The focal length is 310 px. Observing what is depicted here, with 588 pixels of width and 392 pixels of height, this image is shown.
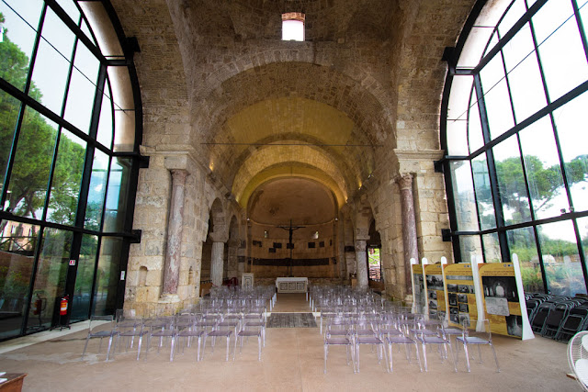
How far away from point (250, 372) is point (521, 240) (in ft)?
25.6

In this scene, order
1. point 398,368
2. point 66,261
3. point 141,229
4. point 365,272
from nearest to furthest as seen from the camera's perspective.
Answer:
point 398,368, point 66,261, point 141,229, point 365,272

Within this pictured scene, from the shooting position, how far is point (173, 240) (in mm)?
10031

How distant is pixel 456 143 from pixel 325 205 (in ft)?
53.7

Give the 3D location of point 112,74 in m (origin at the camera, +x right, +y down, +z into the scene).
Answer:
(-5.85, -3.91, 10.07)

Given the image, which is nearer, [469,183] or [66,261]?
[66,261]

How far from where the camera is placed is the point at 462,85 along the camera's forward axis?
1062cm

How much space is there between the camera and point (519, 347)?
5.78 meters

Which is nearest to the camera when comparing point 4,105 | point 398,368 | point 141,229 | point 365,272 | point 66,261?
point 398,368

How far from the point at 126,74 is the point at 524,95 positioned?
39.0ft

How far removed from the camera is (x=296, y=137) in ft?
60.3

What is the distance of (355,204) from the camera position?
18422 mm

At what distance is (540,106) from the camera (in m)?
7.61

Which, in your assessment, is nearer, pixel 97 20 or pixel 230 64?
pixel 97 20

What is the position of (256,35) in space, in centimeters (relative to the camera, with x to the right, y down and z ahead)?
(-138, -596, 1156)

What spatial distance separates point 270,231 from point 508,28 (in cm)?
2167

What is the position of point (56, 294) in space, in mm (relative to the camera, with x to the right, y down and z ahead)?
(-6140, 2542, 8070)

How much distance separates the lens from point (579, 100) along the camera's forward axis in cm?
662

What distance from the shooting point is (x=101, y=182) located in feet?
31.7

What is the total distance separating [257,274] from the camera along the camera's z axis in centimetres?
2533

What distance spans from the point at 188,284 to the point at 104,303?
2515mm

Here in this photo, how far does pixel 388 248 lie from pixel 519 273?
235 inches

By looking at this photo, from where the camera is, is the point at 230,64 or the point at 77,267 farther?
the point at 230,64
